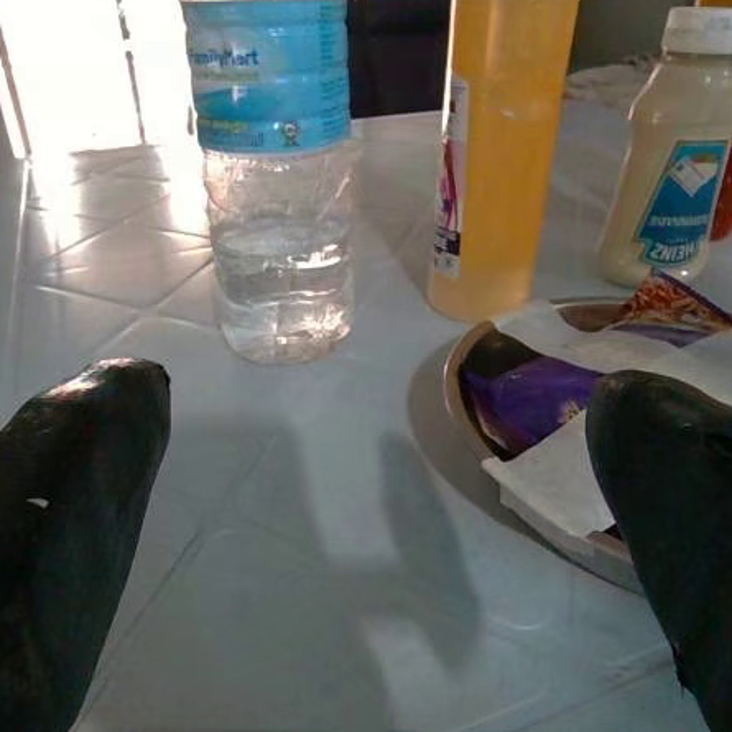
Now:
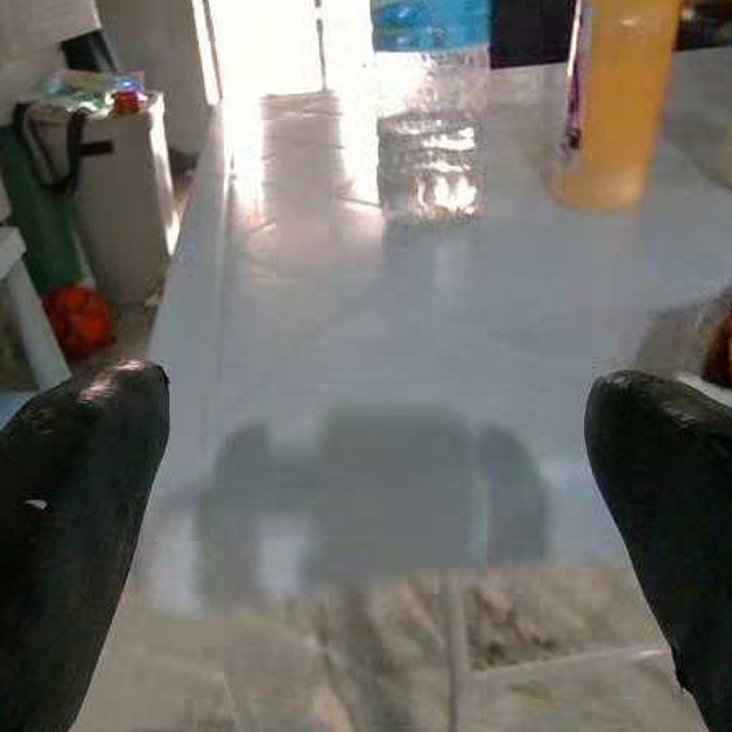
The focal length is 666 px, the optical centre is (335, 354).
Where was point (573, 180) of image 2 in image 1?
[452, 288]
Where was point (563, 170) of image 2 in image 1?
[439, 274]
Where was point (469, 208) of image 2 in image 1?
[336, 332]
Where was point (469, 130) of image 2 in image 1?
[333, 246]
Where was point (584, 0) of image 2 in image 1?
[454, 82]
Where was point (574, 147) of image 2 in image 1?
[452, 251]
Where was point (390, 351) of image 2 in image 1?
[268, 603]
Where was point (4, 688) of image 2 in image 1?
on the gripper
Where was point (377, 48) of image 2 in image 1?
[208, 144]
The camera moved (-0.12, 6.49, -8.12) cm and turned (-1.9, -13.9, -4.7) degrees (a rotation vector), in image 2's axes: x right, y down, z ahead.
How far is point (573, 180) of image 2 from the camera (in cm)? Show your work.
Same point in image 1: (452, 288)
Lens distortion: small
Without the rotation = (452, 288) rotated by (1.9, 13.9, 4.7) degrees = (637, 277)
Shift in y = 277 - 180 = 97 px
Pixels from centre = 277 - 354 = -77 px
Depth = (focal length * move down - pixels from centre * move ahead) / shift = (666 * 6.49 - (-77) * (-8.12)) / 97 = (4322.34 - 625.24) / 97 = 3697.1 / 97 = 38.1 cm
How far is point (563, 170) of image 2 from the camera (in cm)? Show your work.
Same point in image 1: (439, 274)
Lens distortion: small
Without the rotation = (439, 274) rotated by (1.9, 13.9, 4.7) degrees = (623, 261)
Shift in y = 261 - 170 = 91 px
Pixels from centre = 261 - 354 = -93 px
Depth = (focal length * move down - pixels from centre * move ahead) / shift = (666 * 6.49 - (-93) * (-8.12)) / 91 = (4322.34 - 755.16) / 91 = 3567.18 / 91 = 39.2 cm
